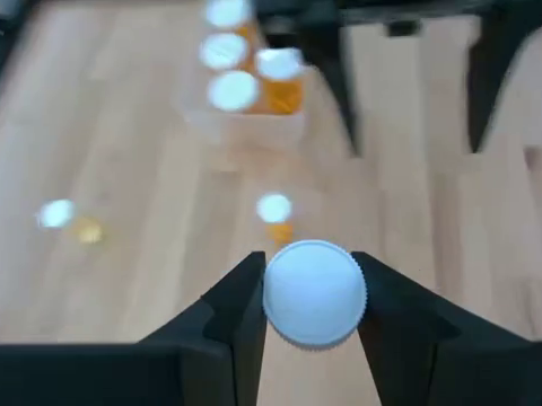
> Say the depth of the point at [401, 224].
Looks like 0.335m.
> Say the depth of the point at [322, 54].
Looks like 0.197m.
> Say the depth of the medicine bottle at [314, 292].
Looks like 0.085m.
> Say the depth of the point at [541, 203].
Looks like 0.324m.
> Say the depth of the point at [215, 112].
Looks like 0.342m.
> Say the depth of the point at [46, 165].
Looks like 0.419m.
